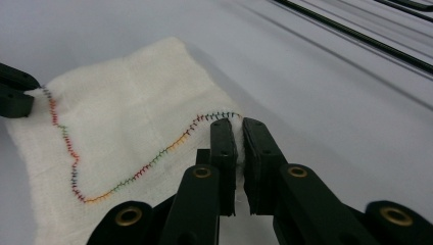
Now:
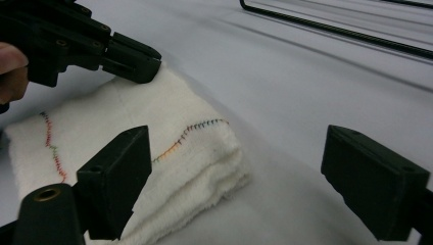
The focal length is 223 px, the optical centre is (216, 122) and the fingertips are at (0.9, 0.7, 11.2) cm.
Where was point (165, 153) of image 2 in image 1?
[174, 144]
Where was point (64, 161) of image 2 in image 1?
[76, 143]
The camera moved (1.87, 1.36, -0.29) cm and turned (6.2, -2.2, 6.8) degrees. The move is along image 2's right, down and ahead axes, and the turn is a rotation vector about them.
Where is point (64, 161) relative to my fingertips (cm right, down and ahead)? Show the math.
Match in image 1: (76, 143)
Lens distortion: small
Without the rotation = (76, 143) rotated by (-6.2, 2.2, -6.8) degrees = (90, 183)
Disparity in x = 90 - 64 = 26 px
Pixels from centre = 90 - 216 = -126 px
Depth = (focal length * move right - pixels from centre * move ahead) / disparity = (223 * 1.87 - (-126) * (-0.29)) / 26 = (417.01 - 36.54) / 26 = 380.47 / 26 = 14.6 cm
Right of the camera = (x - centre x) * depth / focal length = (64 - 216) * 14.6 / 223 = -10.0 cm
Down from the camera = (y - centre y) * depth / focal length = (161 - 122) * 14.6 / 223 = 2.6 cm
From the fingertips = (right, down, depth) - fingertips = (-10.0, 2.6, 14.6) - (0.9, 0.7, 11.2) = (-10.9, 1.9, 3.4) cm
Between the fingers? no
